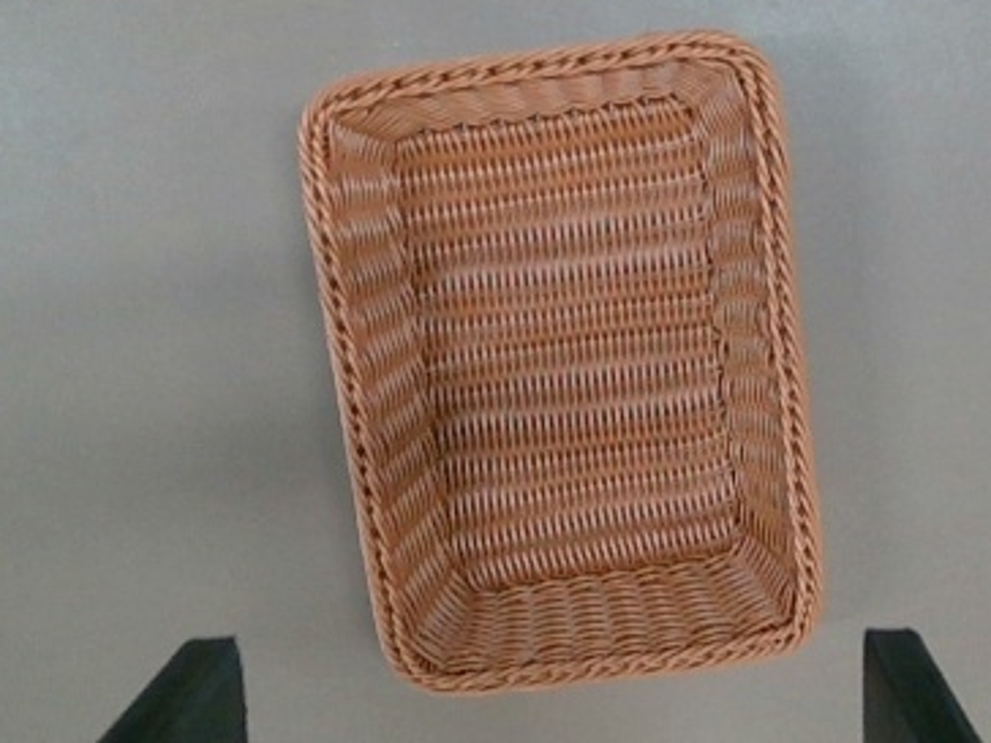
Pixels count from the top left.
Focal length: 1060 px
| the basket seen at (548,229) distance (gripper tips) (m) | 0.438 |
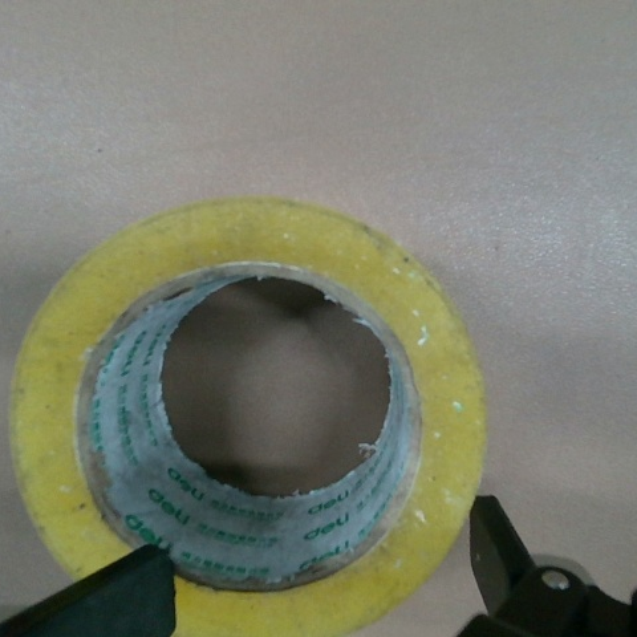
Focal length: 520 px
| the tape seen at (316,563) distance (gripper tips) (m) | 0.034 |
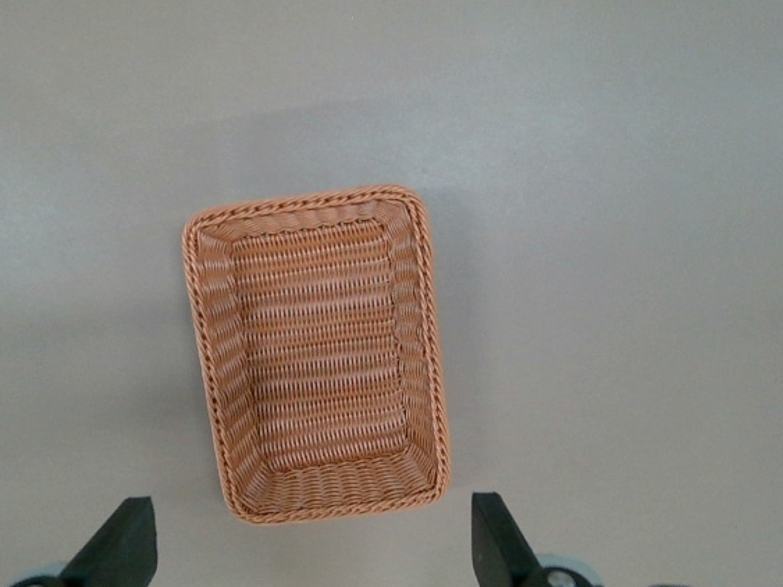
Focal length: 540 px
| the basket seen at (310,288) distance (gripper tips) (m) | 0.437 |
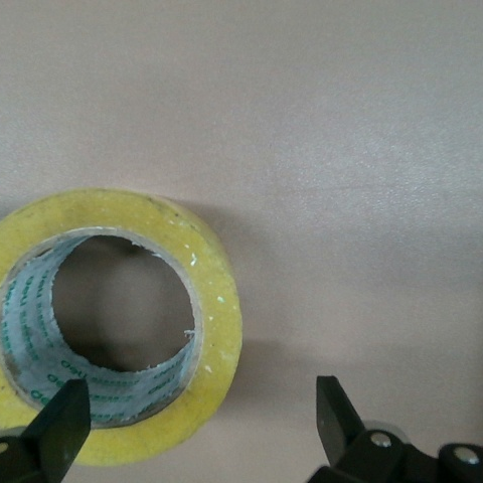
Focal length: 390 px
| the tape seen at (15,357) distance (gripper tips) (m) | 0.076 |
